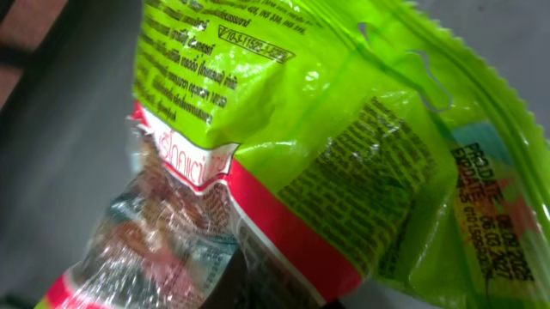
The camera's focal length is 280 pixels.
Find which of point (251, 260) and point (27, 134) lies farther from the camera. Tell me briefly. -> Point (27, 134) is more distant.
Next: point (245, 87) or point (97, 208), which is closer to the camera? Tell me briefly. -> It looks like point (245, 87) is nearer.
Which is further off, point (44, 44) or point (56, 269)? Tell me briefly. -> Point (56, 269) is farther.
Give me the direct distance from point (56, 269) to point (245, 87). Use m. A rough figure will do. Tell me briefly. -> 0.12 meters
How much distance separates the camera from point (436, 272), in m? A rough figure will do. Tell me briefly. -> Its depth is about 0.10 meters.
